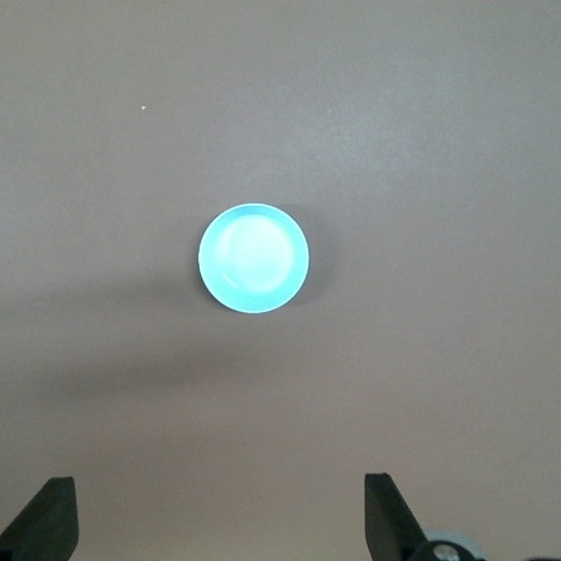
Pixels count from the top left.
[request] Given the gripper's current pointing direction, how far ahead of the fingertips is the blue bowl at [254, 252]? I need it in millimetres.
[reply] 421mm
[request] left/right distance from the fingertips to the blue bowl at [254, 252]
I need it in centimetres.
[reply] 1.6cm to the right
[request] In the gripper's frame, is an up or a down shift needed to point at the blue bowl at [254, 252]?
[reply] up
